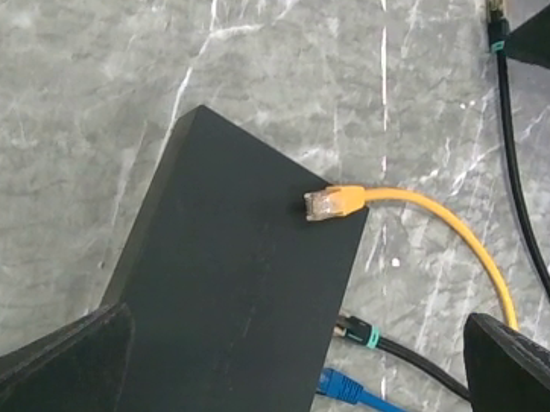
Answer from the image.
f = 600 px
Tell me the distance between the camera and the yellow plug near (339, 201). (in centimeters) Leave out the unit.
26.2
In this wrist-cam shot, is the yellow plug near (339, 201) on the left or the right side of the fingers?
right
